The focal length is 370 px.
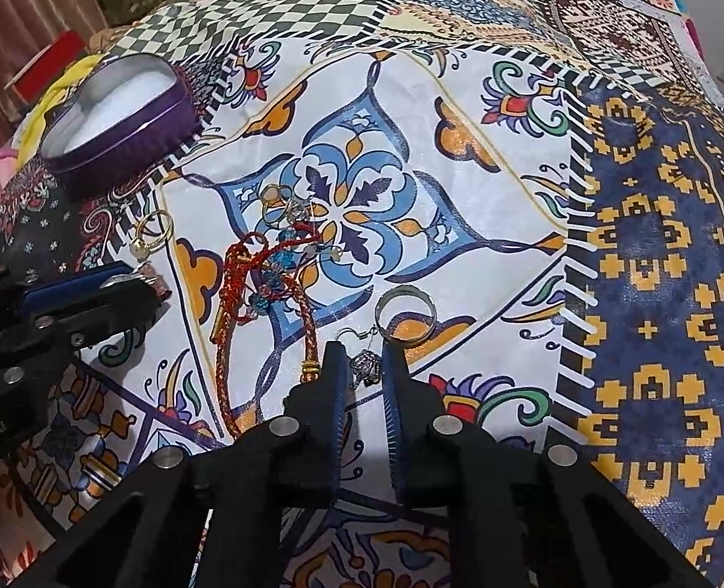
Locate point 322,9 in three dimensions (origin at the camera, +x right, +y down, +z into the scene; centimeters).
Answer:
(-2.5, -18.1, 18.7)

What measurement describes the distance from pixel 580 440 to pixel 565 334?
3.7 centimetres

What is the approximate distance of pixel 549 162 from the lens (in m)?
0.14

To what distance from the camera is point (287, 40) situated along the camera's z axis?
0.563 ft

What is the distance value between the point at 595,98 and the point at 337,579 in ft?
0.74

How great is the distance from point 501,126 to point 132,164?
0.19 metres

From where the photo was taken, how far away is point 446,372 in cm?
11.6

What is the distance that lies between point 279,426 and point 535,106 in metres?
0.17

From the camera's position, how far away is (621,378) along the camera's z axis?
3.31 inches

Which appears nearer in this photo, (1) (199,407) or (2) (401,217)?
(1) (199,407)

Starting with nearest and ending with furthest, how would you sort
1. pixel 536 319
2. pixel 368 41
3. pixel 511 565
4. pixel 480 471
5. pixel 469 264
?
pixel 511 565, pixel 480 471, pixel 536 319, pixel 469 264, pixel 368 41

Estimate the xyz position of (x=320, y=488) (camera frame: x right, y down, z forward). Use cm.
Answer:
(-0.8, 3.9, 6.8)

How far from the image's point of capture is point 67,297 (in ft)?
0.34

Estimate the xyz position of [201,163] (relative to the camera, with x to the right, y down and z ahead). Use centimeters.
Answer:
(-8.2, -6.5, 16.9)

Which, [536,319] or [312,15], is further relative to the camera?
[312,15]

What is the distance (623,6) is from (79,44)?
1.37 metres

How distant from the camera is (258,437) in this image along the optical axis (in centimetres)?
7.7

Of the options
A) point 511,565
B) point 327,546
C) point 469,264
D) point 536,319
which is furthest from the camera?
point 469,264

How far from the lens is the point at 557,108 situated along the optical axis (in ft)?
0.47

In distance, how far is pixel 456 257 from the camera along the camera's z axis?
0.14 meters

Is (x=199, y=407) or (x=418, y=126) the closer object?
(x=199, y=407)

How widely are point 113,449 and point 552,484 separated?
0.14 meters

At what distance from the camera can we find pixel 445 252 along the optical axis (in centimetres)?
13.9
